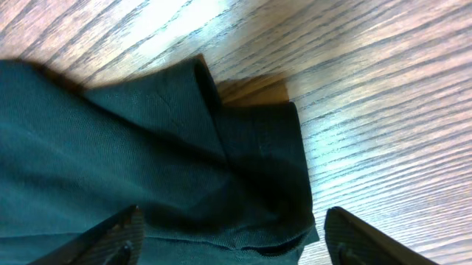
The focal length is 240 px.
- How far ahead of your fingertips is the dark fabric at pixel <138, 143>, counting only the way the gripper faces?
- Around 5 cm.
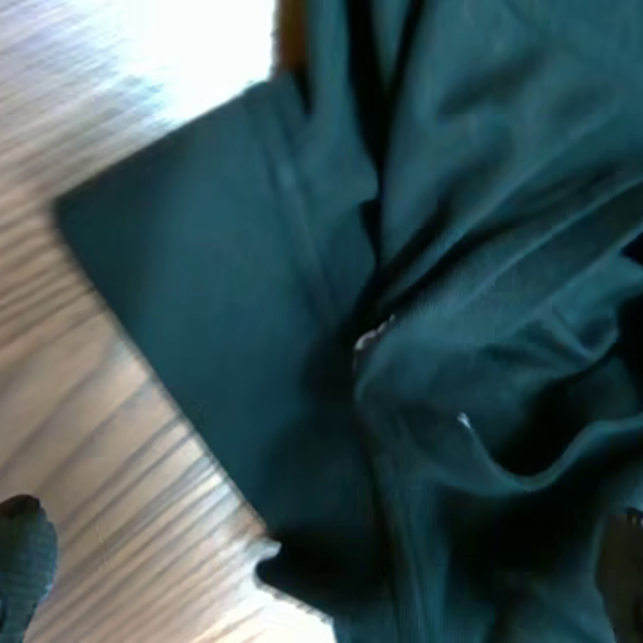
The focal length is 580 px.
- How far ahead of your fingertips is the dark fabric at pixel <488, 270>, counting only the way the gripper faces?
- Around 9 cm.
